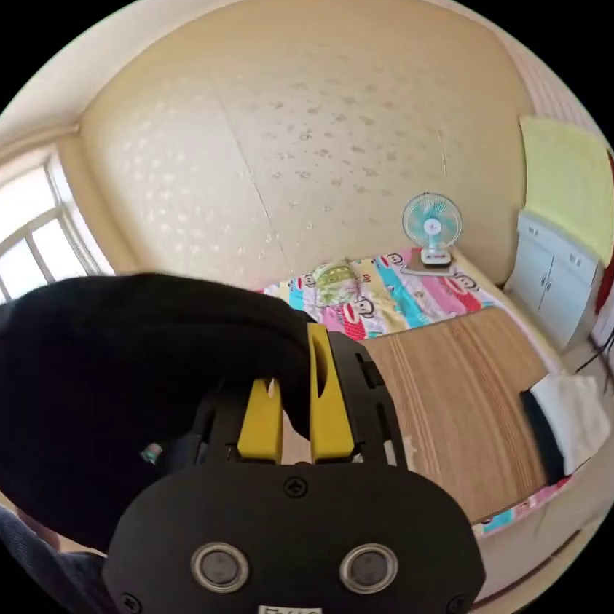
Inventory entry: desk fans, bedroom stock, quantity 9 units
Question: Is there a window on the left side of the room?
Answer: Yes, there is a window on the left side.

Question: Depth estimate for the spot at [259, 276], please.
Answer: 1.65 m.

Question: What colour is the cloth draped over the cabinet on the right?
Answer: The cloth over the cabinet is pale yellow-green.

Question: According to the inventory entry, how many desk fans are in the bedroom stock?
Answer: The inventory entry lists 9 units.

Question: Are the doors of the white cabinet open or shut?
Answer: The cabinet doors are shut.

